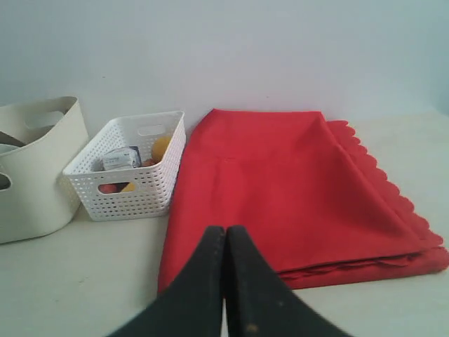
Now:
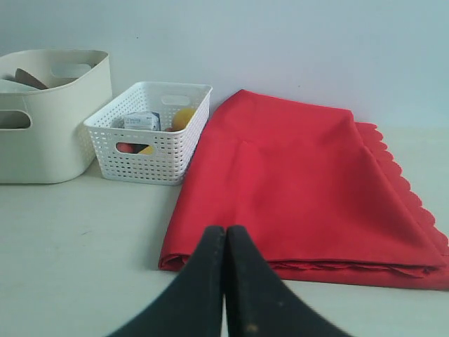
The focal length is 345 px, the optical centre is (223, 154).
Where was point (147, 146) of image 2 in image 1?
[129, 183]
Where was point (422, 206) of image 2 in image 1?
[400, 194]
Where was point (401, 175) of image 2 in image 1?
[377, 166]
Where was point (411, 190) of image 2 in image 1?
[388, 180]
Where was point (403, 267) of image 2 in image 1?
[388, 259]
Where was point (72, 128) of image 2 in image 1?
[52, 179]
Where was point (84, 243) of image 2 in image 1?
[81, 292]
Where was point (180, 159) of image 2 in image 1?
[163, 189]
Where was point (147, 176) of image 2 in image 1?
[134, 212]
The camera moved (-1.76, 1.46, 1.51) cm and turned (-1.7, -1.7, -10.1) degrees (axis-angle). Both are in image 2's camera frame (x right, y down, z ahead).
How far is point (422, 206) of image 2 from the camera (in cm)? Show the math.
In image 1: (400, 194)
Lens distortion: small
Corrected for the turn = (400, 194) rotated by (1.7, 1.7, 10.1) degrees = (403, 216)
Parallax in x = 403 − 422 = -19 px
Pixels from centre = 403 − 223 = 180 px
Depth = (focal length × move right − pixels from centre × move ahead) / parallax = (345 × (-1.76) − 180 × 1.51) / (-19) = (-607.2 − 271.8) / (-19) = -879 / (-19) = 46.3 cm
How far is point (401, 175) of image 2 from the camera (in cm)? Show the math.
In image 1: (377, 166)
Lens distortion: small
Corrected for the turn = (377, 166) rotated by (1.7, 1.7, 10.1) degrees = (385, 184)
Parallax in x = 385 − 401 = -16 px
Pixels from centre = 385 − 223 = 162 px
Depth = (focal length × move right − pixels from centre × move ahead) / parallax = (345 × (-1.76) − 162 × 1.51) / (-16) = (-607.2 − 244.62) / (-16) = -851.82 / (-16) = 53.2 cm
